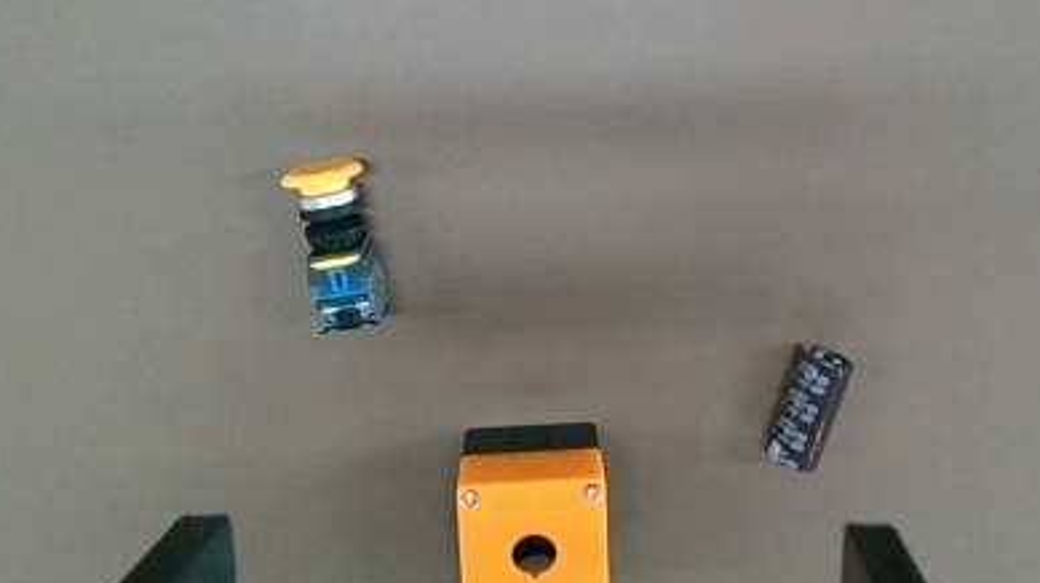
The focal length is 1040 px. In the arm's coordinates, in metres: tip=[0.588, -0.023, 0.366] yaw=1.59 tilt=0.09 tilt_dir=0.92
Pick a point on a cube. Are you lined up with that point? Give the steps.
Cube: pixel (533, 530)
Where the gripper would land: (534, 165)
Offset right in the image ~ -0.005 m
Offset up in the image ~ -0.170 m
Image right, in the arm's axes = (cos(yaw), sin(yaw)) = (cos(1.59), sin(1.59)) = (-0.019, 1.000)
Image up, in the arm's axes = (-sin(yaw), cos(yaw)) = (-1.000, -0.019)
Move = offset right * image right + offset up * image up = -0.005 * (-0.019, 1.000) + (-0.170) * (-1.000, -0.019) = (0.170, -0.002) m
Target = tip + move = (0.588, -0.023) + (0.170, -0.002) = (0.758, -0.025) m
Length of the move = sqrt(0.170**2 + (-0.002)**2) = 0.170 m
Lined up (within 0.02 m)? 0.170 >= 0.02, so no
